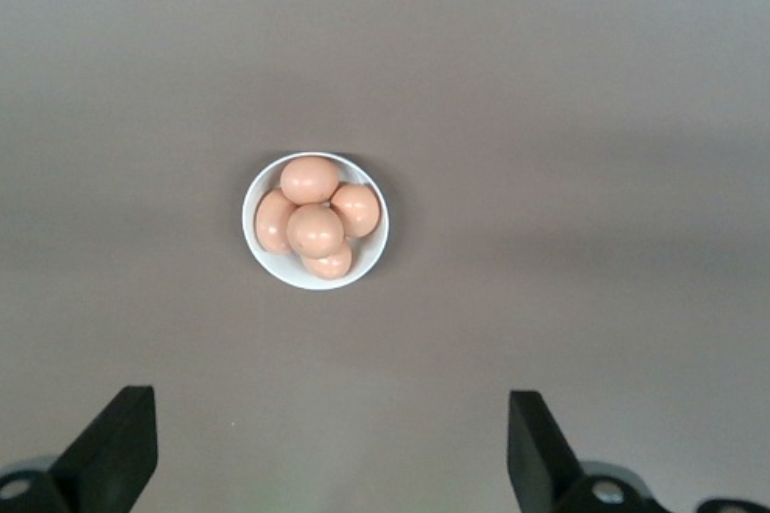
distance camera the brown egg at pixel (358,205)
I need it in meters. Number only.
0.482
Ignore everything else; how wide is the brown egg at pixel (358,205) in meters? Number only.
0.035
The bowl at pixel (282,266) to the brown egg at pixel (358,205), how far in meters? Number only.
0.087
